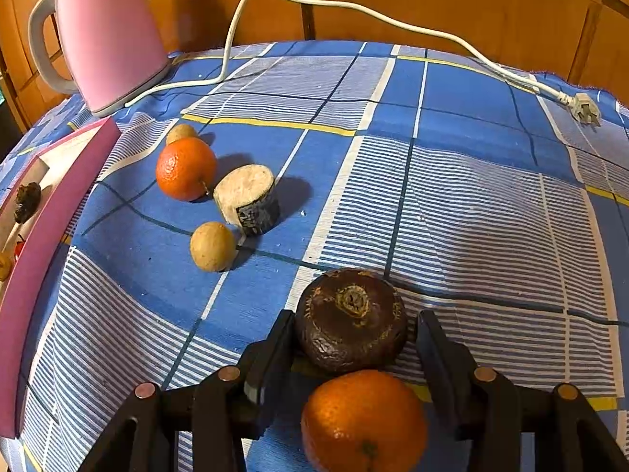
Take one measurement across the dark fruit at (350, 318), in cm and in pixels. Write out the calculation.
Physical span ~ 4.1 cm
Edge pixels: (295, 327), (405, 311)
Span in the image = sqrt((405 - 295)**2 + (327 - 311)**2) = 111 px
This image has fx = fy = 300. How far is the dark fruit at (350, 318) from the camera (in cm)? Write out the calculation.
Distance from the camera = focal length * physical span / span in the image = 300 * 4.1 / 111 = 11.1 cm
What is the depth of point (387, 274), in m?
0.135
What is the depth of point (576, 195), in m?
0.164
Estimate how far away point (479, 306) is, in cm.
12.3
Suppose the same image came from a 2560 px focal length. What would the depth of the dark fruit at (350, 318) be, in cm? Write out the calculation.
Distance from the camera = focal length * physical span / span in the image = 2560 * 4.1 / 111 = 94.6 cm
